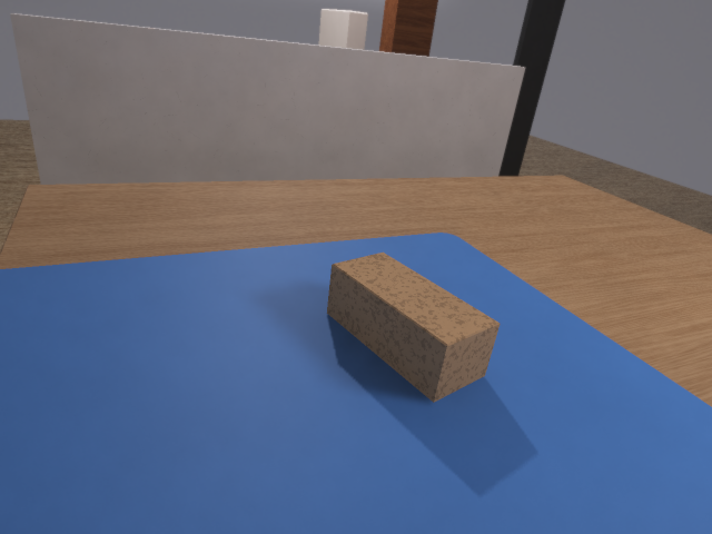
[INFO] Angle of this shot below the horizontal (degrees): 26°
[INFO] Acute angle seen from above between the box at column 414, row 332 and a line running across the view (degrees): 52°
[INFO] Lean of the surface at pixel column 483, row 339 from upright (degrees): 0°
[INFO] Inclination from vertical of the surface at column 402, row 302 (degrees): 90°
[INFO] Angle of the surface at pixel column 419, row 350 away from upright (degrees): 0°
